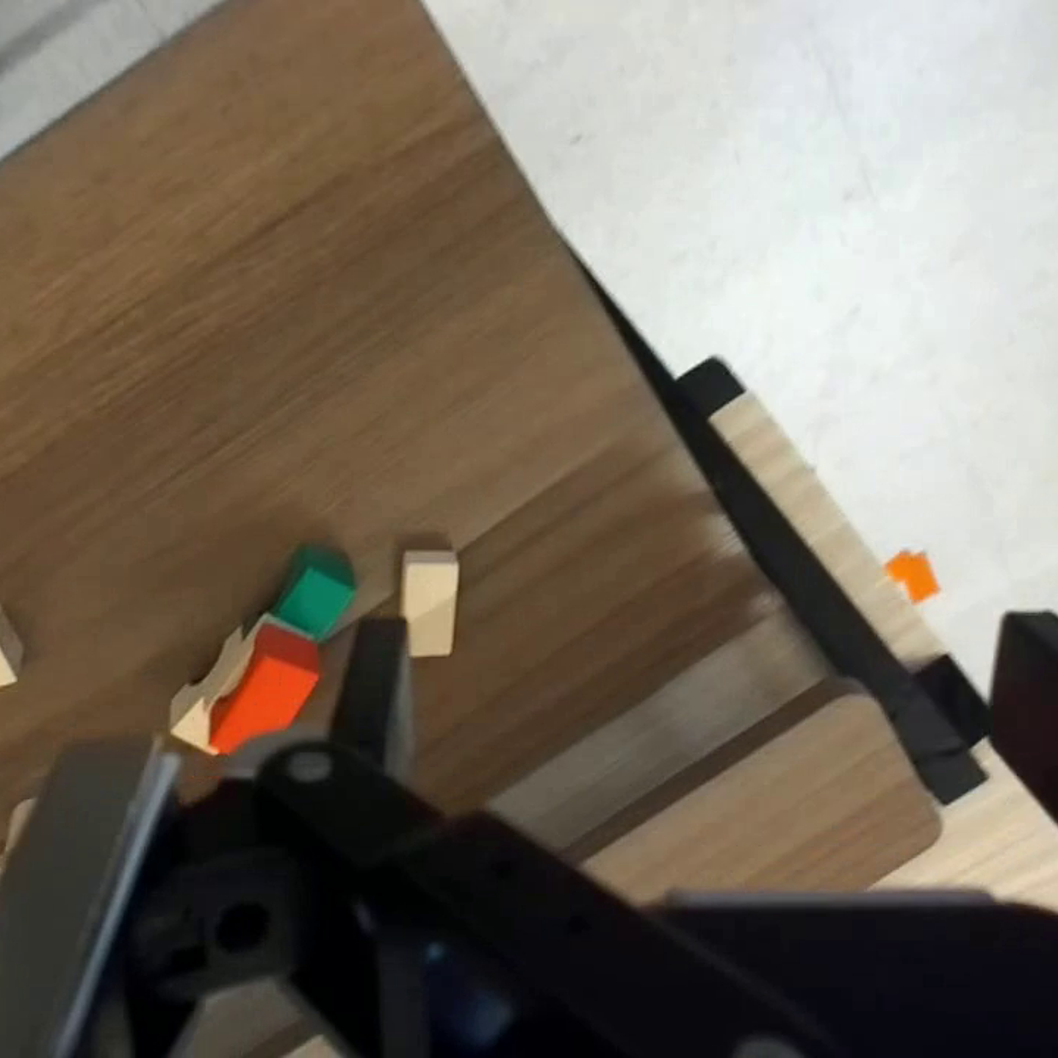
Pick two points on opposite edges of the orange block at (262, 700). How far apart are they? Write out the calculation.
Physical size ~ 6.5 cm
Endpoints: (237, 747), (299, 635)
Apparent size = sqrt((299 - 237)**2 + (747 - 635)**2) = 128 px
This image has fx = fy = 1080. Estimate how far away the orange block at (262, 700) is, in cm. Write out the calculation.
Distance = focal length * physical size / apparent size = 1080 * 6.5 / 128 = 54.8 cm
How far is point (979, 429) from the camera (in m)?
1.761
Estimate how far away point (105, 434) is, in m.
0.505
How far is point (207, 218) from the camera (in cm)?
47.4
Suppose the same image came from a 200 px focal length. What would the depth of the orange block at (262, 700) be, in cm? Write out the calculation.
Distance = focal length * physical size / apparent size = 200 * 6.5 / 128 = 10.2 cm
